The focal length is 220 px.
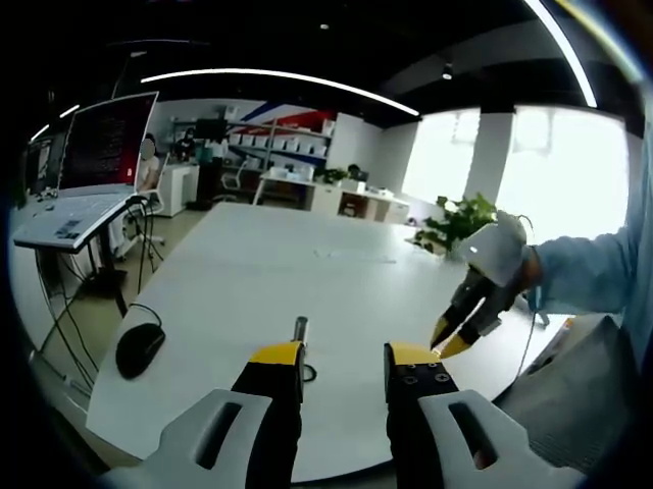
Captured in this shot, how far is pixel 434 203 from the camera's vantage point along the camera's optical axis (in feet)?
11.636

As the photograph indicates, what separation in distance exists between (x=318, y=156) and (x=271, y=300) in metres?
5.305

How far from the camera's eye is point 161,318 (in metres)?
0.267

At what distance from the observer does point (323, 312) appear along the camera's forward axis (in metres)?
0.421

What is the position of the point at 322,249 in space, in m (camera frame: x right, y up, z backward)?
(-0.059, 0.000, -0.733)

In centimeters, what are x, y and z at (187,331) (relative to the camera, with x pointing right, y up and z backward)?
(-25.1, -13.6, -26.9)

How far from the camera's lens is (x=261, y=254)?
0.599 m

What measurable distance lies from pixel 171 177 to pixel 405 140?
4.795 metres

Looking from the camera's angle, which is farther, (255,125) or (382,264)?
(255,125)

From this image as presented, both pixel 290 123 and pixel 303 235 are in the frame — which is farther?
pixel 290 123

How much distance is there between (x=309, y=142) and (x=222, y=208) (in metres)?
4.823

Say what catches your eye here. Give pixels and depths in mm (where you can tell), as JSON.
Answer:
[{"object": "laptop", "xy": [87, 167]}, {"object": "stud", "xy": [301, 327], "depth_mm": 288}]

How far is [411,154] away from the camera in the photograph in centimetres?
421.0

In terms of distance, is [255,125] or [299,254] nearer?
[299,254]

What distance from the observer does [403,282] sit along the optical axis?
625 mm

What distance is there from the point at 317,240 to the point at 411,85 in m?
3.834

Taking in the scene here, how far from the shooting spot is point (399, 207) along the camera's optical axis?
3.587m

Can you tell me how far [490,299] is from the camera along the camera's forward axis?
21.4 cm
